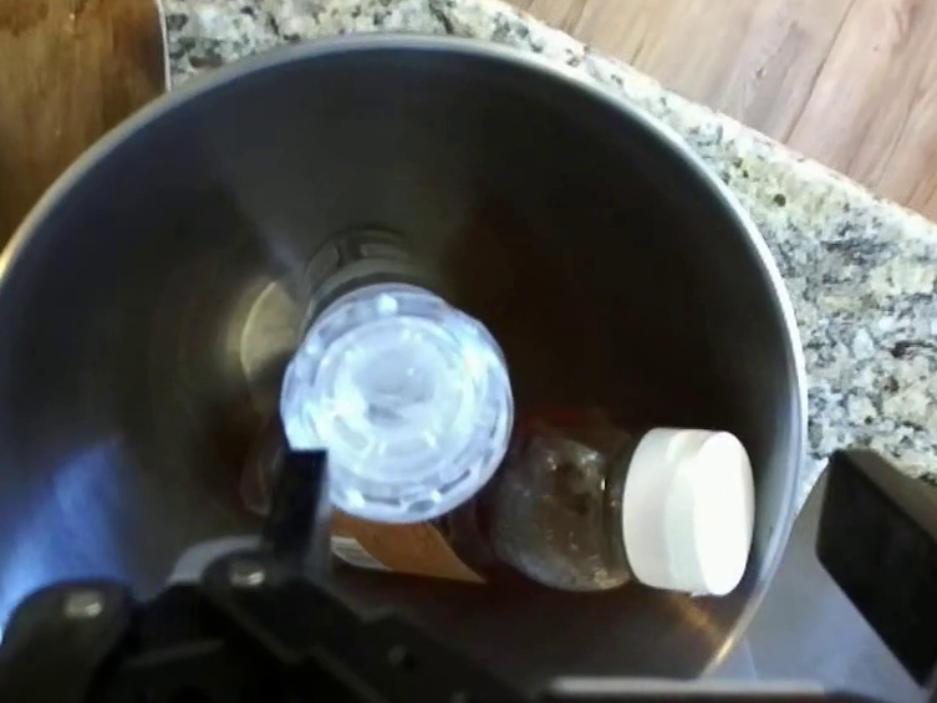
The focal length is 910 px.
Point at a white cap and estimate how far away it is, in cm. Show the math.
Location: (687, 510)
Opposite edges: (683, 592), (692, 429)
Size in the image = sqrt((692 - 683)^2 + (592 - 429)^2) = 163 px
Real size ≈ 3.9 cm
Distance = focal length * real size / size in the image = 910 * 3.9 / 163 = 21.8 cm
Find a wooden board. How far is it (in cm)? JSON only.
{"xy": [32, 92], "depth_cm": 27.5}
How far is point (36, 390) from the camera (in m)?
0.22
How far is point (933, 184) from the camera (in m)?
1.34
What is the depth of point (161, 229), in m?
0.24
